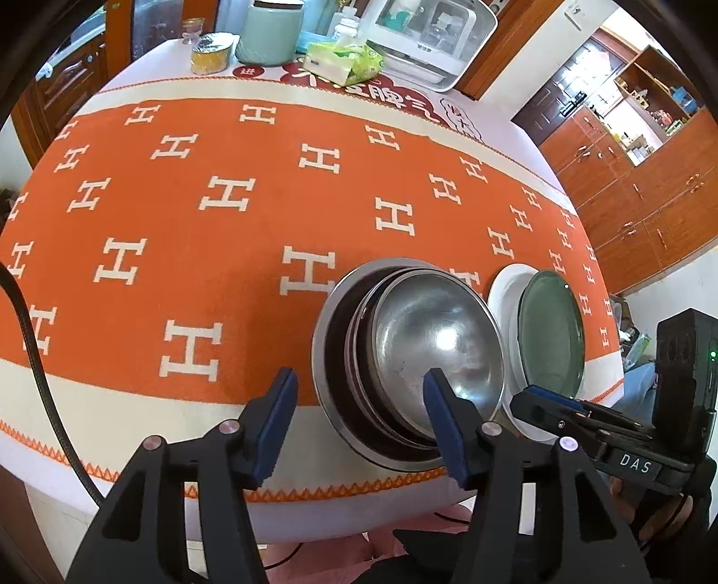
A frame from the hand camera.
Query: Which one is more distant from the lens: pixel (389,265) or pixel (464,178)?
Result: Pixel (464,178), I'd say.
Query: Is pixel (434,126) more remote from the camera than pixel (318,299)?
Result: Yes.
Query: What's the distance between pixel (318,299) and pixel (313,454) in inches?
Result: 4.8 inches or so.
